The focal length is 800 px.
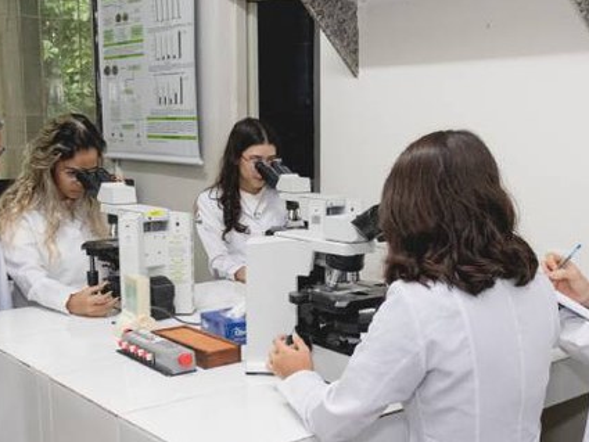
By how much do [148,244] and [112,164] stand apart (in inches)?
85.2

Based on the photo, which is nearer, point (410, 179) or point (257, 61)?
point (410, 179)

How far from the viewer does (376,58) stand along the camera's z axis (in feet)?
8.94

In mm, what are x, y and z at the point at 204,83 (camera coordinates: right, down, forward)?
(-398, -607, 3592)

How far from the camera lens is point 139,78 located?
155 inches

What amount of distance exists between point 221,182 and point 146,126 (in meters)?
0.97

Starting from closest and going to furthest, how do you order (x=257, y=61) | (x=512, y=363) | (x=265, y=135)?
1. (x=512, y=363)
2. (x=265, y=135)
3. (x=257, y=61)

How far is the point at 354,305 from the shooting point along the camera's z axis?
1620mm

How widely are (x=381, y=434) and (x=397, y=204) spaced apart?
1.49 ft

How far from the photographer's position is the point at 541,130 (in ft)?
7.26

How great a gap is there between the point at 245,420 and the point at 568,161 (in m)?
1.22

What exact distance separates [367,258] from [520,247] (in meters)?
1.54

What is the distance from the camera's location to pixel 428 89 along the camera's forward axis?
2.54 metres

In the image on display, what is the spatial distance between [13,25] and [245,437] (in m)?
3.27

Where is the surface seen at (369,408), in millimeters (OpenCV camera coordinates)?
(120, 300, 1257)

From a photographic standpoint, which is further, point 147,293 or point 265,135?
point 265,135

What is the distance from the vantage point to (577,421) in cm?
234

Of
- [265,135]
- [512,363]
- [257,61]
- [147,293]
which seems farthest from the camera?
[257,61]

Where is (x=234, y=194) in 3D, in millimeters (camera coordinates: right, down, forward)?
(-229, -100, 3094)

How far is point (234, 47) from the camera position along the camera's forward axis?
3.54 m

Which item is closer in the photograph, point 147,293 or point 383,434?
point 383,434

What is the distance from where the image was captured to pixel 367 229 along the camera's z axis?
5.24 ft

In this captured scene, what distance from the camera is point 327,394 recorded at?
4.37 ft
